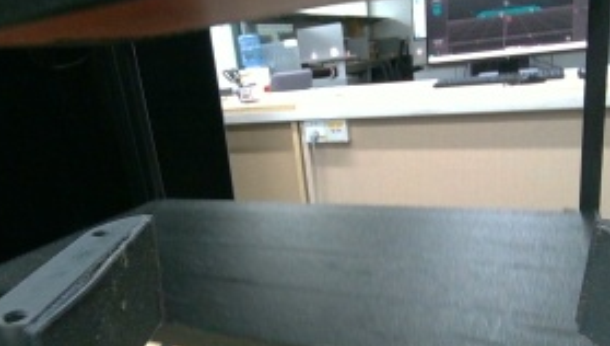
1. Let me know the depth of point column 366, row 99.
1.65 m.
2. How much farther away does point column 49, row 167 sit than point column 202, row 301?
1.14 m.
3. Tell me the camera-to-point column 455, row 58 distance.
1.76 m.
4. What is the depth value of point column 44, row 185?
1.34 m.
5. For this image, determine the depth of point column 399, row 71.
4.26 m.
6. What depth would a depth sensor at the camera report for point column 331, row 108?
1.65 m.
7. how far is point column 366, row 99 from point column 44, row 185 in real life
1.02 m.
